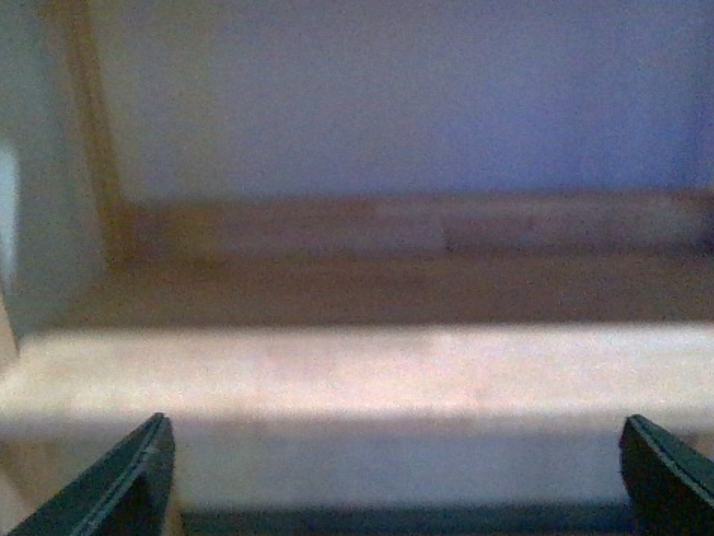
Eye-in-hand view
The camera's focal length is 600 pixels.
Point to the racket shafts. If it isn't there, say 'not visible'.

not visible

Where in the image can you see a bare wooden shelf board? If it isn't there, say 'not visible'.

(405,372)

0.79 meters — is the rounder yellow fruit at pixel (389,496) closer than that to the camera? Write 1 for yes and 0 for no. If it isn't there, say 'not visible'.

not visible

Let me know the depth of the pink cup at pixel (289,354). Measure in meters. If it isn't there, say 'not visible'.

not visible

